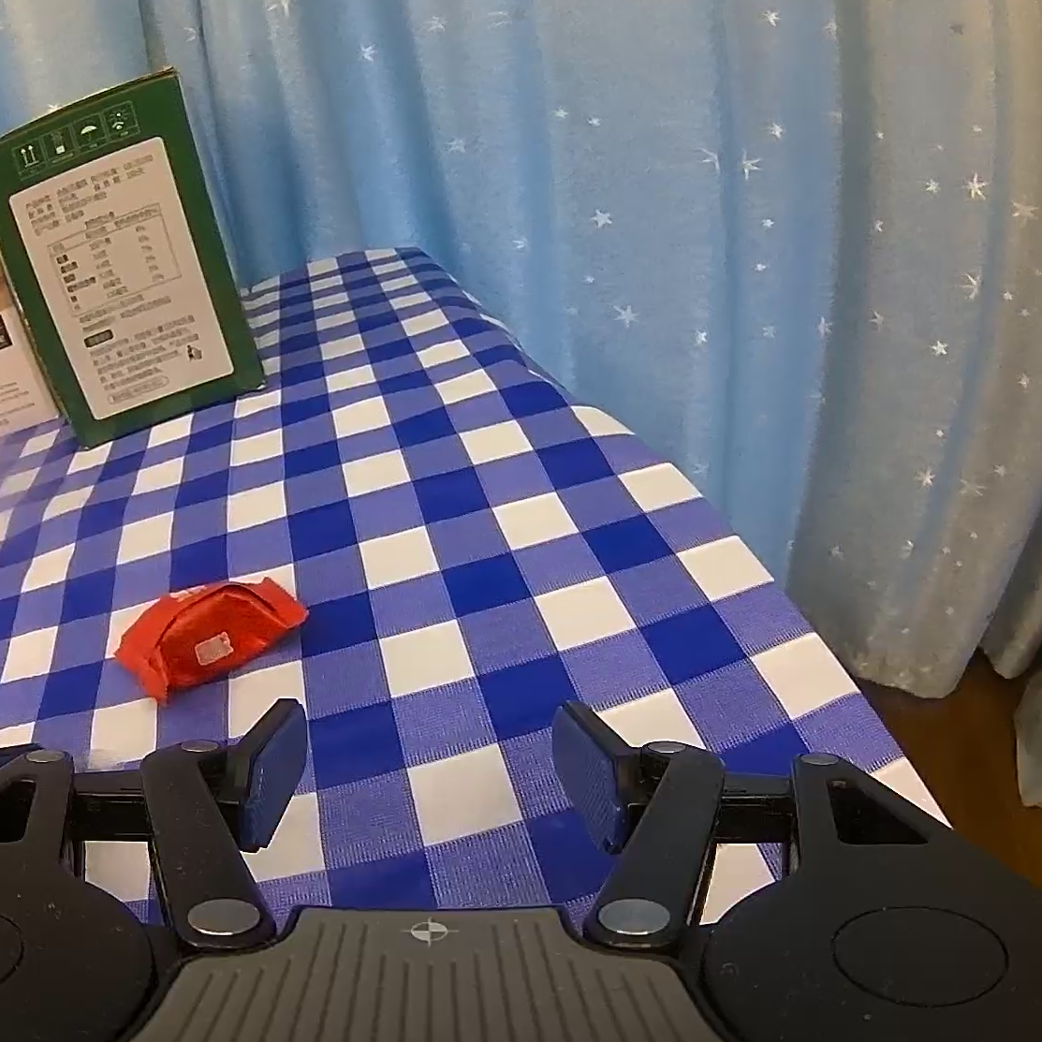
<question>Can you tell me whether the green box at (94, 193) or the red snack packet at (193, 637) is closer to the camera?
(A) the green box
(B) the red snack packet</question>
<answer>B</answer>
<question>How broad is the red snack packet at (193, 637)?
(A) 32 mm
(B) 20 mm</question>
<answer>A</answer>
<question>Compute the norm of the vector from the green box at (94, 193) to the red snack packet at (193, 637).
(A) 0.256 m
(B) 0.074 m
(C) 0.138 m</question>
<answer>A</answer>
